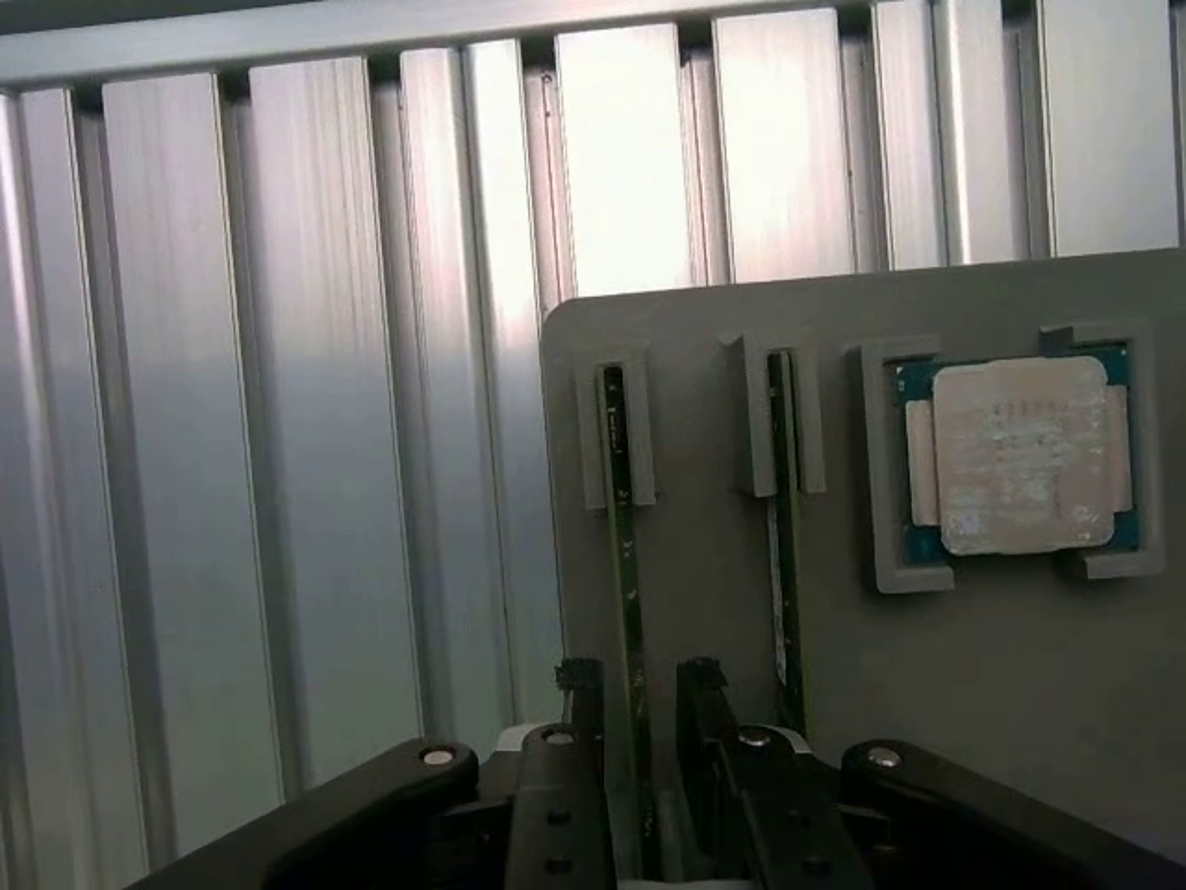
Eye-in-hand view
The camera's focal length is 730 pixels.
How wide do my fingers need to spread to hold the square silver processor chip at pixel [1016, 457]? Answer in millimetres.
About 42 millimetres, judging by the image.
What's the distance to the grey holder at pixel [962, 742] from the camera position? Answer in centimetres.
Maybe 17.6 centimetres.
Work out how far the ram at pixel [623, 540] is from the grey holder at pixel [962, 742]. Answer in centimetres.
Around 9.8 centimetres.
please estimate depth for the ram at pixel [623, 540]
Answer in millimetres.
The camera is 168 millimetres from the ram at pixel [623, 540].
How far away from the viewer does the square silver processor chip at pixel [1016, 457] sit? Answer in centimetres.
Close to 16.1 centimetres.
